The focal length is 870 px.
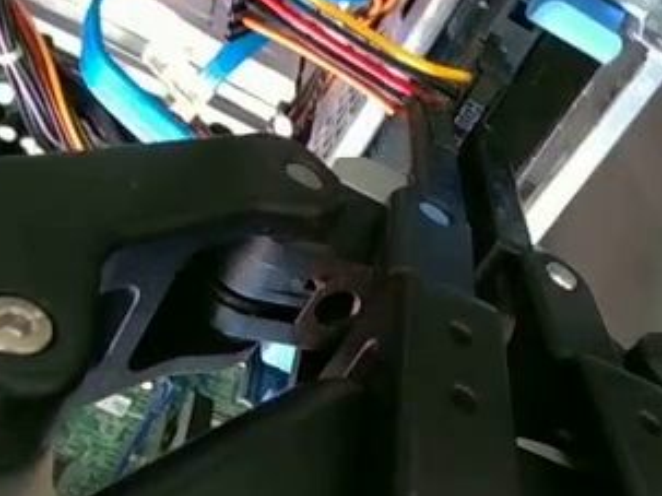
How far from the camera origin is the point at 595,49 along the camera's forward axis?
0.144 metres

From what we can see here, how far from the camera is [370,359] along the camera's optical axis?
97mm

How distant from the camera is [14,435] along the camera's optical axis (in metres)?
0.072

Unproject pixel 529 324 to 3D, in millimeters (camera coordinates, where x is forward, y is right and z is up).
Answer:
(117, 27, -10)

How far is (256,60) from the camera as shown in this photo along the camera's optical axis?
295mm

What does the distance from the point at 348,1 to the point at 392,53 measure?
5.8 centimetres

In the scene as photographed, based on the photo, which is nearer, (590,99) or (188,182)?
(188,182)

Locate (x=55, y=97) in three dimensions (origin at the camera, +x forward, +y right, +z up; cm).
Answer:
(25.3, -7.9, 4.4)

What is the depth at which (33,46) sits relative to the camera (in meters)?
0.247

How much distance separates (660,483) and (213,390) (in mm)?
285

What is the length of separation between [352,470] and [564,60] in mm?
99

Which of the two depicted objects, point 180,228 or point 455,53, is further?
point 455,53

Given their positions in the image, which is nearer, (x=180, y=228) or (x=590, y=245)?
(x=180, y=228)

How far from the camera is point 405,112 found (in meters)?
0.160

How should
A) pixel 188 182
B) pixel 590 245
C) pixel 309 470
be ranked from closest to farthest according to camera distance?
pixel 309 470, pixel 188 182, pixel 590 245

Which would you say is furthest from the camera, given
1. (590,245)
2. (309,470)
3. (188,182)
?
(590,245)

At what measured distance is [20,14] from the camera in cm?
24.5

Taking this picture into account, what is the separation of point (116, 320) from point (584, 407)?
0.175ft

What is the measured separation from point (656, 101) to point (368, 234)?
0.609 feet

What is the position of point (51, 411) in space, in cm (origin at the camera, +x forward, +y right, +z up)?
(7.3, -2.3, -1.3)

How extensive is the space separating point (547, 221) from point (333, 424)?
96mm

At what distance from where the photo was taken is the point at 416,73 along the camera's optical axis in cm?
15.8

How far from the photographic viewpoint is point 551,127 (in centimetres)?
16.2
